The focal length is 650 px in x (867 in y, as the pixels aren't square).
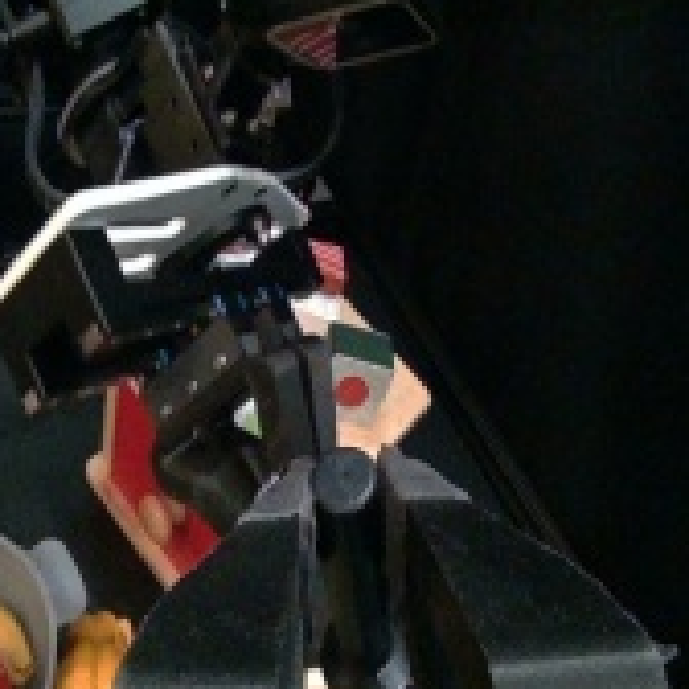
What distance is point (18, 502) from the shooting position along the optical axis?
371 millimetres

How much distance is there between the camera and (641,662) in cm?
7.3

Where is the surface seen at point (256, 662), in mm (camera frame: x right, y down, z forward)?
(-11, 29, 75)

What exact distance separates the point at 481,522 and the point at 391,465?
2.9 centimetres

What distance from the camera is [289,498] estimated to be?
119 millimetres

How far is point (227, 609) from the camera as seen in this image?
0.279ft

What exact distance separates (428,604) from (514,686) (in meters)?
0.037

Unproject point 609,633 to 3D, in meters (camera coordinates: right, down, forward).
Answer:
(0.032, 0.026, 0.077)

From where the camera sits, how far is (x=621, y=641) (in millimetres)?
75

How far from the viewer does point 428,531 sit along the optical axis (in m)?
0.105

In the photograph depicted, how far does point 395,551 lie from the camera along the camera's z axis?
126 millimetres

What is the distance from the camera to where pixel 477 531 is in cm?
10.3

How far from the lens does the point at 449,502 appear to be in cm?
11.3

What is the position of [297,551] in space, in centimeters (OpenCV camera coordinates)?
(-0.8, 2.5, 10.2)
